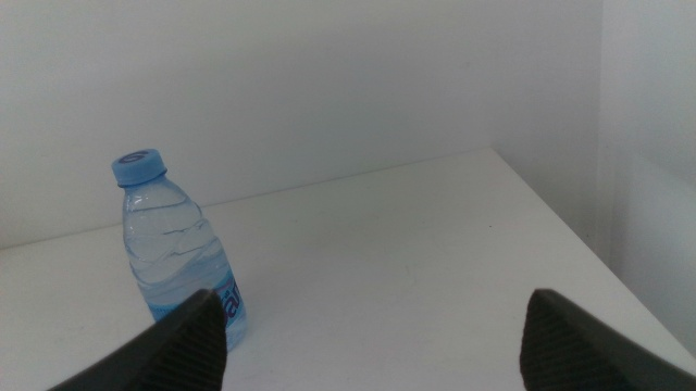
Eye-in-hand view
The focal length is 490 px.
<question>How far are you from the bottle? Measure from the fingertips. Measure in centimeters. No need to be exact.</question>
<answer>Distance from the claw tips to the bottle is estimated at 25 cm.</answer>
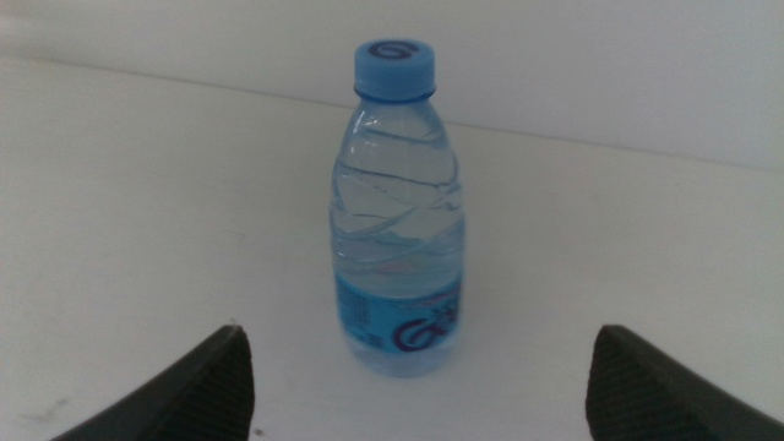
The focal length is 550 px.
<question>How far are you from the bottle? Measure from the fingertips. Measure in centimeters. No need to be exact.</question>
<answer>Distance from the claw tips to the bottle is estimated at 12 cm.</answer>
